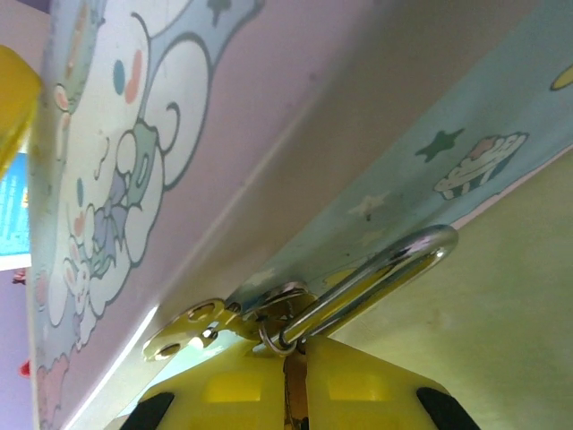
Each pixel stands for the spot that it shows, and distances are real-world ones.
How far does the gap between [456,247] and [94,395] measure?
0.10 metres

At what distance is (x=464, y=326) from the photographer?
9.2 cm

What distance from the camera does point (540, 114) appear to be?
5.7 centimetres

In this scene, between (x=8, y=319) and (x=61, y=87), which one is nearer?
(x=61, y=87)

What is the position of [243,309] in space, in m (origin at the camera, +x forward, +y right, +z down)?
(0.075, -0.010, 0.020)

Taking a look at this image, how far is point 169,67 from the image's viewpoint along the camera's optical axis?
2.24 inches

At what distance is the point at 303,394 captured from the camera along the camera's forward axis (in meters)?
0.08

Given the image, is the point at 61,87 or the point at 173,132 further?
the point at 61,87

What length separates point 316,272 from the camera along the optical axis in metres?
0.07

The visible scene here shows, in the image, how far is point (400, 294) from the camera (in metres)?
0.10

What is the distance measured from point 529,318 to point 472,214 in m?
0.03

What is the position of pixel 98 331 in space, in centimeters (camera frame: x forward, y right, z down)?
(8.3, -4.5, 2.8)

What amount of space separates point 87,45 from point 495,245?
0.12 m

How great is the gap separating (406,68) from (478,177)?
0.04m

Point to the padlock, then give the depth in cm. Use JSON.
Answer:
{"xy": [385, 273], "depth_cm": 7.4}

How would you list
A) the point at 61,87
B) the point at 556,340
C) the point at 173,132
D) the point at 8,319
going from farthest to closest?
the point at 8,319, the point at 61,87, the point at 556,340, the point at 173,132

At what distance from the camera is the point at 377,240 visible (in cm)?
7.2

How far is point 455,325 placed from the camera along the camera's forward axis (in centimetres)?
9.4
